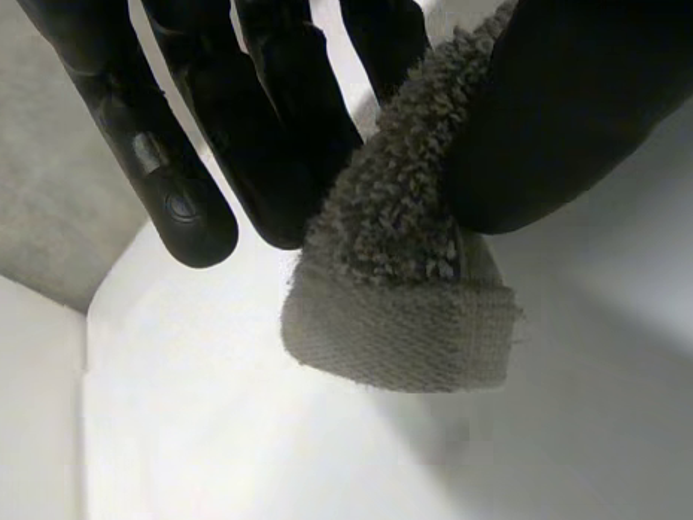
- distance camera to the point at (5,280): 0.675 metres.
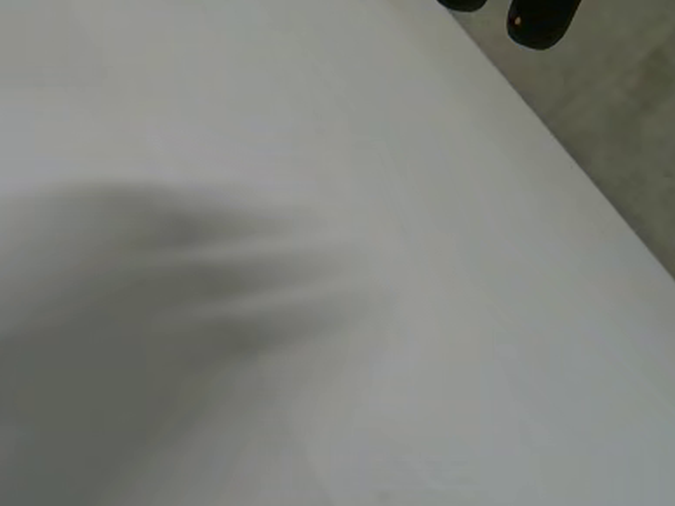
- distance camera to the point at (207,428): 0.210 metres.
